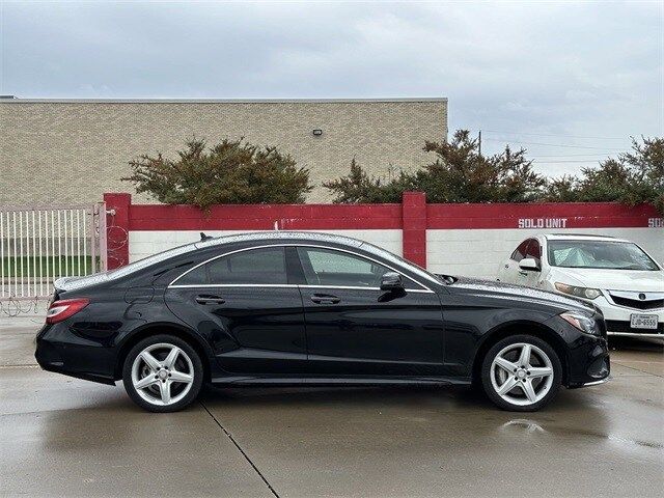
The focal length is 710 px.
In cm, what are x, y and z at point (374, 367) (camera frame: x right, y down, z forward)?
(36, 102, 613)

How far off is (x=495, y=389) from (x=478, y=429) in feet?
1.90

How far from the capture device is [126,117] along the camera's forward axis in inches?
1443

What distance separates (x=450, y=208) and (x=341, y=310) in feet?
29.3

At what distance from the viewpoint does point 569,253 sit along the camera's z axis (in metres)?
10.7

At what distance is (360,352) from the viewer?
6137 millimetres

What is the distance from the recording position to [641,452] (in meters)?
5.21

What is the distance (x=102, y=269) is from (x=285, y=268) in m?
7.78

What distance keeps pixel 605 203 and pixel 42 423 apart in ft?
40.8

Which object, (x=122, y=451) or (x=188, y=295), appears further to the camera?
(x=188, y=295)

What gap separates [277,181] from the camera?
15.4 meters

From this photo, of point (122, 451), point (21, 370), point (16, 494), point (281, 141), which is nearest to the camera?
point (16, 494)

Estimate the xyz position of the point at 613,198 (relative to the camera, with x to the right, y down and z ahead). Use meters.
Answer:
(6.13, -1.09, 15.53)

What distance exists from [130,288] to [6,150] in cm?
3365

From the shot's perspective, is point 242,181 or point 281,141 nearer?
point 242,181

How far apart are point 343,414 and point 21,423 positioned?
2.68m

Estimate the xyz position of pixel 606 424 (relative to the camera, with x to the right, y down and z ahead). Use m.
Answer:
(2.28, 1.46, 5.94)

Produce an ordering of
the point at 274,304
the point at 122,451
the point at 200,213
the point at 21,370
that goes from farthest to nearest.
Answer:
the point at 200,213 → the point at 21,370 → the point at 274,304 → the point at 122,451

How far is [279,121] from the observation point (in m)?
37.2

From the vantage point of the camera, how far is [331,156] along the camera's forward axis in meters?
37.2

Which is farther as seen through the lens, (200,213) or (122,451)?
(200,213)

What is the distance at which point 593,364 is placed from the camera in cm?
630

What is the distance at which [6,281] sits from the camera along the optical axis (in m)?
13.1
